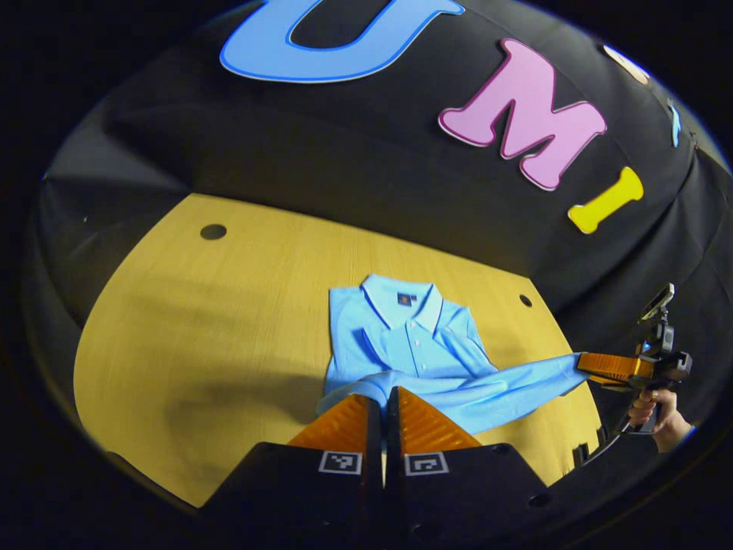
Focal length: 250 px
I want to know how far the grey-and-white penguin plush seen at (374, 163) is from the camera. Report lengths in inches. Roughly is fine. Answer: not in this picture
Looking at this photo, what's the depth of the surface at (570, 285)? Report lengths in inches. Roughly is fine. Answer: 27 inches
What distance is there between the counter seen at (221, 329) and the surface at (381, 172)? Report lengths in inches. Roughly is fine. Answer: 15 inches
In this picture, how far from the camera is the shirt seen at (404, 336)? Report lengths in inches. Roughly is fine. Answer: 15 inches
